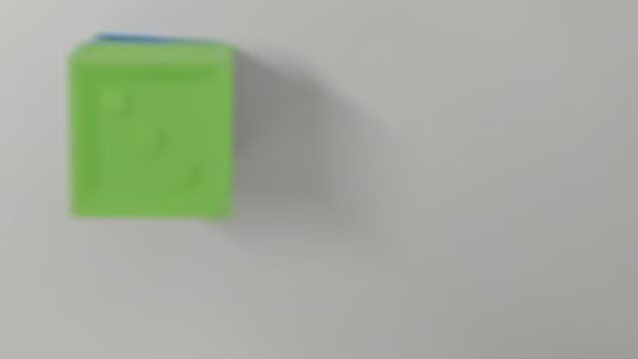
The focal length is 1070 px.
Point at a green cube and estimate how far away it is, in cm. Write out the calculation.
Location: (152, 103)
Opposite edges: (71, 128), (230, 128)
Apparent span = 230 - 71 = 159 px
Actual span ≈ 5.2 cm
Distance from the camera = focal length × actual span / apparent span = 1070 × 5.2 / 159 = 35.0 cm
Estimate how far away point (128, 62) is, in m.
0.346
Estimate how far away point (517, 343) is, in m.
0.482
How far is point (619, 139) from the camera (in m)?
0.459
